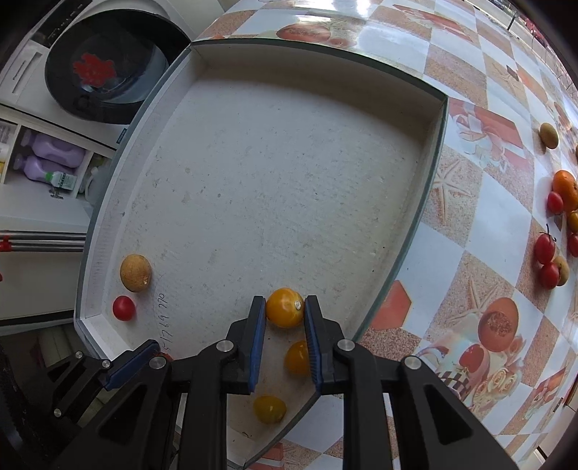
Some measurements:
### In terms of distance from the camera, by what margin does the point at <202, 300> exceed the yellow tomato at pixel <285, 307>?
2.4 cm

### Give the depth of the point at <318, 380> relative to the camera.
6.5 cm

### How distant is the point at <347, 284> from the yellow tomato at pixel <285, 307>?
3.8 cm

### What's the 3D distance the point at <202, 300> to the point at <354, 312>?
9.8 cm

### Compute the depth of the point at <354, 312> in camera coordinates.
12.1 cm

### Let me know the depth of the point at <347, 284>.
12.4 cm

